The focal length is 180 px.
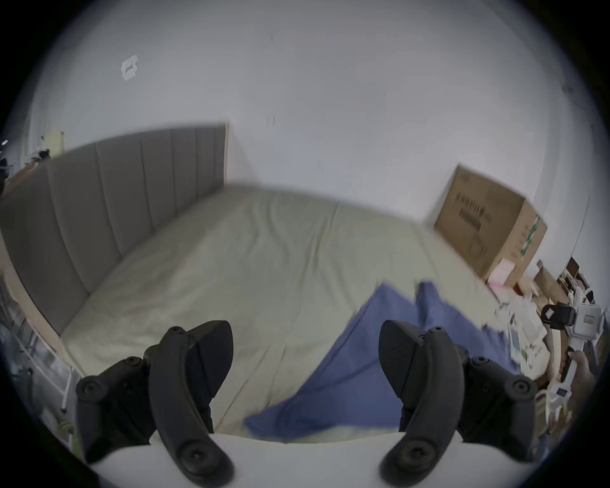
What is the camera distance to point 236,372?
0.803 feet

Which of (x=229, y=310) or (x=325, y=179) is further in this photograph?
(x=325, y=179)

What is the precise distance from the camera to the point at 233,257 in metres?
0.48

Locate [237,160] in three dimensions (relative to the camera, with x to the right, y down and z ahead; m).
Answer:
(-0.424, -0.525, 0.997)

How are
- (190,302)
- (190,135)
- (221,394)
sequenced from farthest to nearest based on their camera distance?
(190,135), (190,302), (221,394)

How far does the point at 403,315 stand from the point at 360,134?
0.94 meters

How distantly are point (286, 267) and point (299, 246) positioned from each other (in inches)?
4.39

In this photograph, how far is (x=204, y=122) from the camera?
84.9 cm

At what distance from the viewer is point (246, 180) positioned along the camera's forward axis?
41.97 inches

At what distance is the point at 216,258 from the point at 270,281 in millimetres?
172

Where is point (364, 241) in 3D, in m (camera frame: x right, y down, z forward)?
(0.236, -0.014, 0.693)

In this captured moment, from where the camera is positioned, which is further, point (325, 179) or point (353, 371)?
point (325, 179)

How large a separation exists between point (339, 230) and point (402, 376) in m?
0.68

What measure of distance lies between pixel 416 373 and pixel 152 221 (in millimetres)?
737

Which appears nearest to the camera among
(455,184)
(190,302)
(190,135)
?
(190,302)

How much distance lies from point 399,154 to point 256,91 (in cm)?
91.7

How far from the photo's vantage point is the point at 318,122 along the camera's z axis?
33.81 inches

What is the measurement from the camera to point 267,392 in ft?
0.74

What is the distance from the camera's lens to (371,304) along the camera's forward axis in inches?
16.77

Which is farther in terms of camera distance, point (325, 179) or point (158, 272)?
point (325, 179)

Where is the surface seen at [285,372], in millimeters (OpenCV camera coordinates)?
(-35, 222, 263)

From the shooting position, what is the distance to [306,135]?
906mm

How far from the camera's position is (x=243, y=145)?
94.4cm
